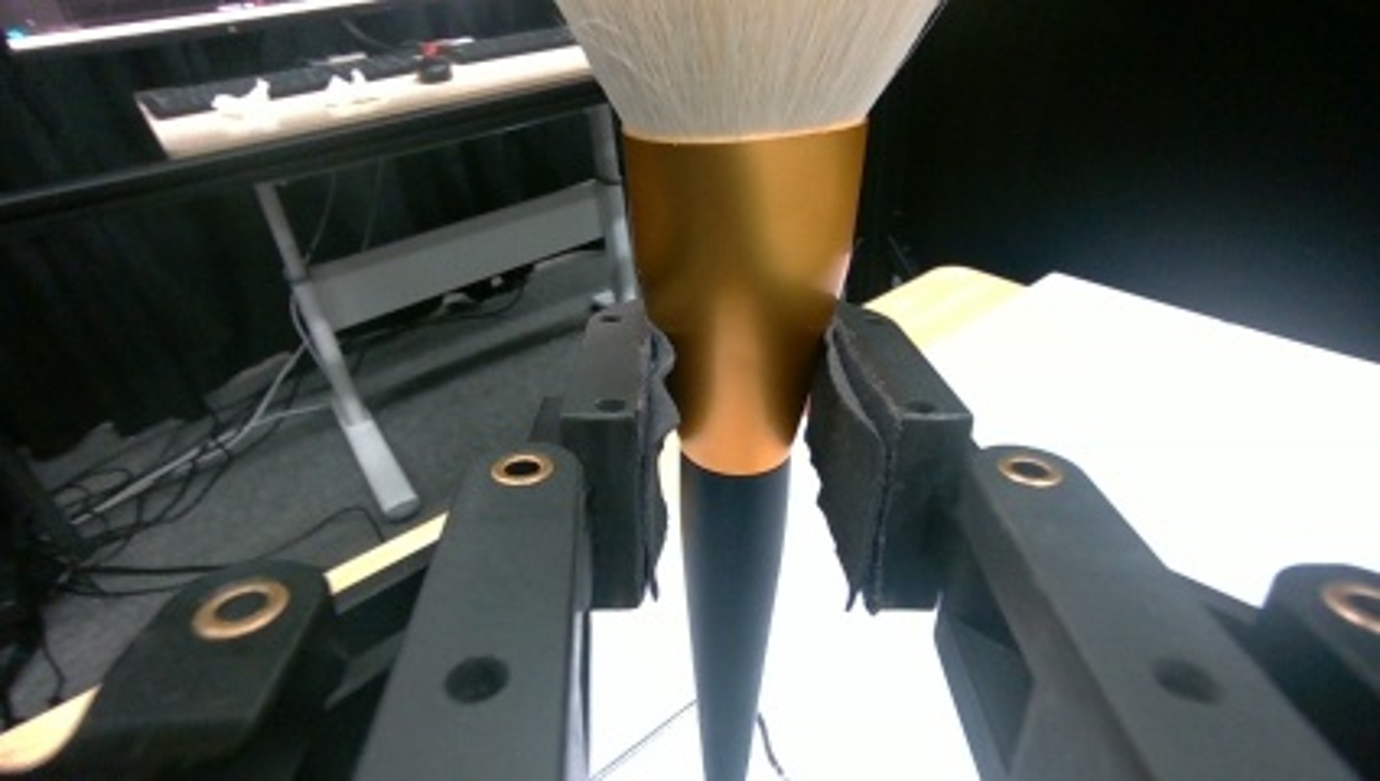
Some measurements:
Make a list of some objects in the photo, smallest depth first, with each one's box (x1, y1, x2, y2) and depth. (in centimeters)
1. grey metal desk frame: [254, 104, 635, 521]; 160.9 cm
2. black curtain: [0, 0, 589, 459]; 161.6 cm

